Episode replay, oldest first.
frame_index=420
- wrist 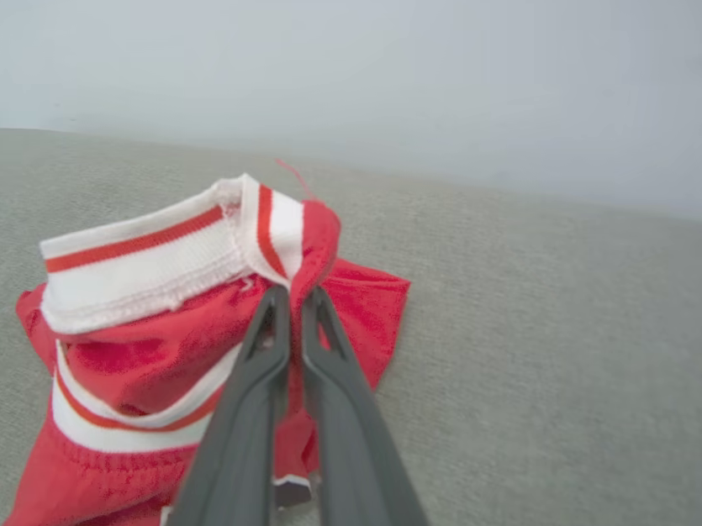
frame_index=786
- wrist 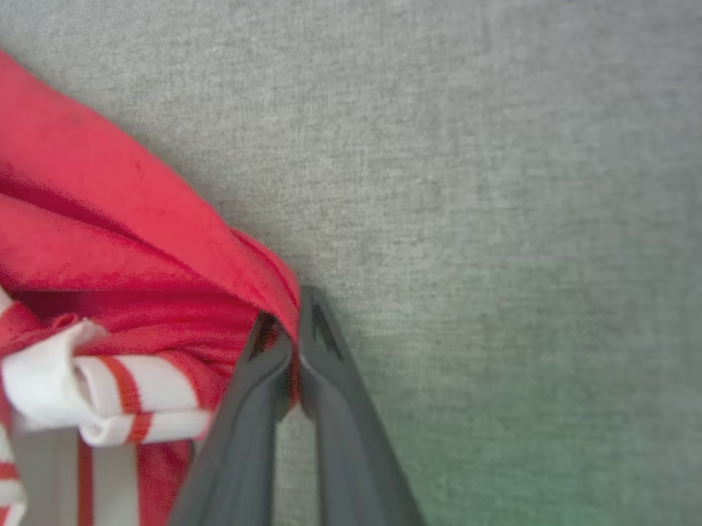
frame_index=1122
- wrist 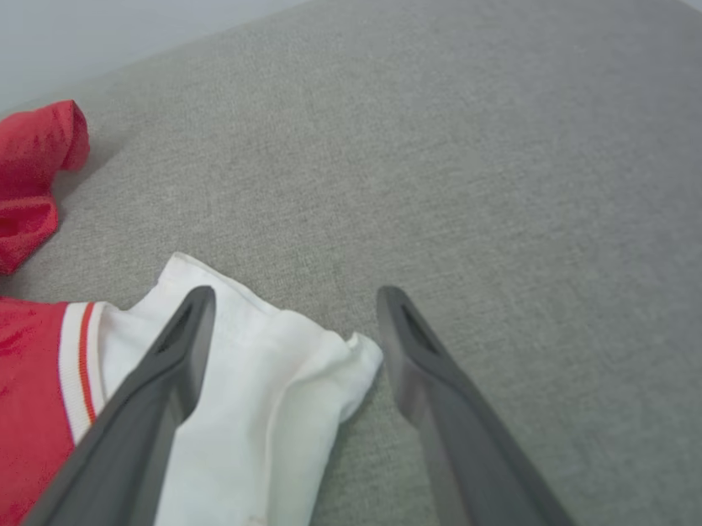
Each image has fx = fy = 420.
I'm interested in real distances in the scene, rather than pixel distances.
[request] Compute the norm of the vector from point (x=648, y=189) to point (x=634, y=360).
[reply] 7.9cm
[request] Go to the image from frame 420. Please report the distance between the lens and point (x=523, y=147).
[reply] 52.6cm
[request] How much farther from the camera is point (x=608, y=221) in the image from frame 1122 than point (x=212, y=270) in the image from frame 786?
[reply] 8.5cm
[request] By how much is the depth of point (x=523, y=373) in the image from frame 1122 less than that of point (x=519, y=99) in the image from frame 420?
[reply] 34.2cm
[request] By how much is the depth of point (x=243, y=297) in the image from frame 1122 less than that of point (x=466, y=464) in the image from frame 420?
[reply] 4.3cm
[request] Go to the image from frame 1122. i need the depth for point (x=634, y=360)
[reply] 14.7cm
